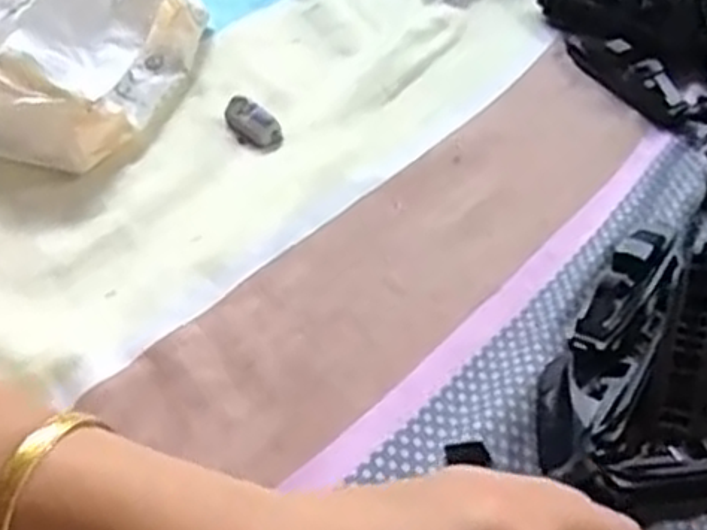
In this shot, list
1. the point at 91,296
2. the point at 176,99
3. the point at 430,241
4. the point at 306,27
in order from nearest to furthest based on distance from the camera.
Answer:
1. the point at 91,296
2. the point at 430,241
3. the point at 176,99
4. the point at 306,27

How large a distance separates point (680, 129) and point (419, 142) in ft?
0.44

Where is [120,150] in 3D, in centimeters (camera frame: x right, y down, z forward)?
(-10.8, -5.3, 43.6)

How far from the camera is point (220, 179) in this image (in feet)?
1.42

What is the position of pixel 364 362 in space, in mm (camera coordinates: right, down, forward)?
(4, 37, 374)

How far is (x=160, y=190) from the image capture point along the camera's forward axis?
1.401ft

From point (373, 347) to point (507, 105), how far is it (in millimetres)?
174

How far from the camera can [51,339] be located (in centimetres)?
36.0

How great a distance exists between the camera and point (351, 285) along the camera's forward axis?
39.6 cm

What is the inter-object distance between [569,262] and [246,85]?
0.587 feet

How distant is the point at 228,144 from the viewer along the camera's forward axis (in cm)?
45.2

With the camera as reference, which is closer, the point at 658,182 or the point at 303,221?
the point at 303,221

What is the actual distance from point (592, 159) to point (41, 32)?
0.896 feet

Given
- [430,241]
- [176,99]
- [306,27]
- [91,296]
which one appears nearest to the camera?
[91,296]

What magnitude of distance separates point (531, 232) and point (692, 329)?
0.09 m

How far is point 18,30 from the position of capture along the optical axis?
0.44m

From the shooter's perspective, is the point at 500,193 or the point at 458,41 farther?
the point at 458,41

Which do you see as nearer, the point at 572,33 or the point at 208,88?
the point at 208,88

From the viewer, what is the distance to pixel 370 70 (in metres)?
0.49

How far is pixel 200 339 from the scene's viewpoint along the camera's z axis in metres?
0.36

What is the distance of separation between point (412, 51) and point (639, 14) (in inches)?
5.10

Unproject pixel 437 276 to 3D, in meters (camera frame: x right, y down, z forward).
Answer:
(0.035, 0.005, 0.408)

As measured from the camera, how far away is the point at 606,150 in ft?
1.55
